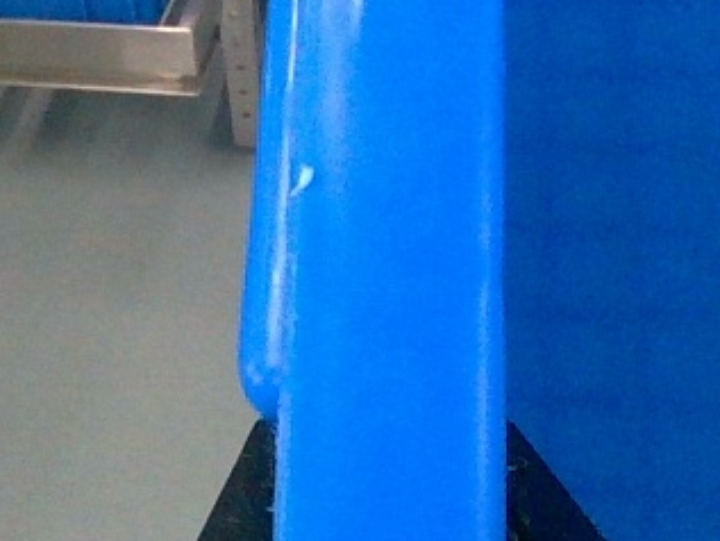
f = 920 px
Q: From where this photo was taken, how far away is the spot at column 539, row 262?
1. 79.3 cm
2. 22.8 cm
3. 42.5 cm
4. 147.9 cm
A: 2
Q: As seen in the photo, which lies farther from the camera: the spot at column 380, row 205 or the spot at column 668, row 55?
1. the spot at column 380, row 205
2. the spot at column 668, row 55
A: 2
Q: From the camera, how far is the spot at column 684, row 489?
1. 5.6 cm
2. 21.5 cm
3. 11.0 cm
A: 2
Q: What's the range from the camera to the spot at column 528, row 187?
1. 67.0 cm
2. 39.4 cm
3. 23.1 cm
4. 13.6 cm
A: 3
Q: distance from camera to the spot at column 455, row 114?
1. 3.4 cm
2. 1.7 cm
3. 0.8 cm
4. 6.9 cm
A: 4
Q: Check: the spot at column 614, row 26 nearer than 20 cm to camera?
1. Yes
2. No
A: 2
